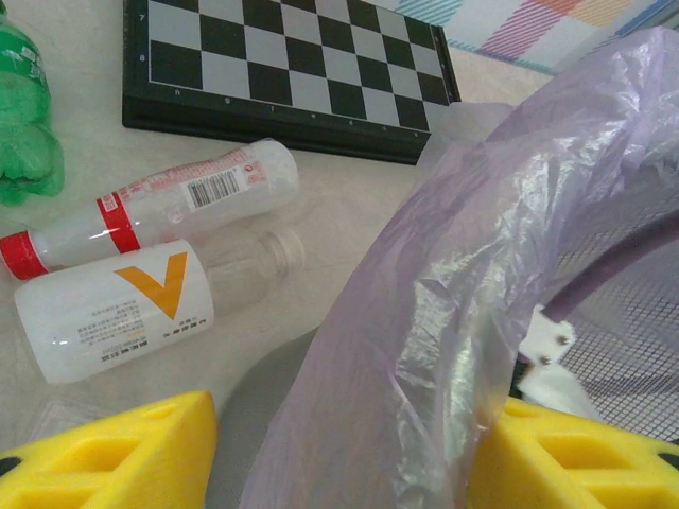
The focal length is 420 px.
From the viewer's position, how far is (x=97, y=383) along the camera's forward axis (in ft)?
0.915

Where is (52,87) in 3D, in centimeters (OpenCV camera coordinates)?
(-22.1, -13.3, 32.5)

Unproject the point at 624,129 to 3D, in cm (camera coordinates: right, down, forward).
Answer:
(6.1, -2.7, 8.7)

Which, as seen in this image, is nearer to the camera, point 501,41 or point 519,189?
point 519,189

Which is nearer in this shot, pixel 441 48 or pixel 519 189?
pixel 519 189

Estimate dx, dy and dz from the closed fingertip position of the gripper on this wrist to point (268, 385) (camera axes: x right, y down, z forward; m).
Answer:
(-0.052, 0.068, 0.238)

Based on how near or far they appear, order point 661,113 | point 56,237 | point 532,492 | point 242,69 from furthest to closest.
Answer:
point 242,69 > point 56,237 > point 661,113 > point 532,492

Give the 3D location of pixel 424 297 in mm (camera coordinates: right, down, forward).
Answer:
(16, 7, 72)

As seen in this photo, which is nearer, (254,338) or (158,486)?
(158,486)

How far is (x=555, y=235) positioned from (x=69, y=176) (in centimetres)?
34.0

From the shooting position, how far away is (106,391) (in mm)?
280

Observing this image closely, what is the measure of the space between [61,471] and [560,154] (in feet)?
0.337

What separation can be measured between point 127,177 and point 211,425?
294mm

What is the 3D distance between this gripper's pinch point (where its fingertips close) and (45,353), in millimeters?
202

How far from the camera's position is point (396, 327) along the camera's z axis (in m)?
0.073

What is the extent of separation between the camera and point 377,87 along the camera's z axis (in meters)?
0.433

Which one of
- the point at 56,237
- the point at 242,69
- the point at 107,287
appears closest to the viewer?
the point at 107,287

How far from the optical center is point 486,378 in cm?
6.9

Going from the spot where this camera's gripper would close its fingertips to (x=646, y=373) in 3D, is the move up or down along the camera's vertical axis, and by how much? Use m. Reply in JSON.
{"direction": "down", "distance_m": 0.030}

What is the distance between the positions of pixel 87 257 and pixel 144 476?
25.3 cm

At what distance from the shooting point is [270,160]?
319 mm

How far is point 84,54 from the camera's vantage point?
1.128 feet

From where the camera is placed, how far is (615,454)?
64 millimetres

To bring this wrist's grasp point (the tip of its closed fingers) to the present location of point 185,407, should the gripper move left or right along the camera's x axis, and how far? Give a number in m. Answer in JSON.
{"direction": "left", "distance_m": 0.029}

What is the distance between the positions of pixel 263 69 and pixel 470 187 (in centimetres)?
34.0

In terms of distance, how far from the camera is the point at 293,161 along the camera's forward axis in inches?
12.91

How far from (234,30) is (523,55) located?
51.6cm
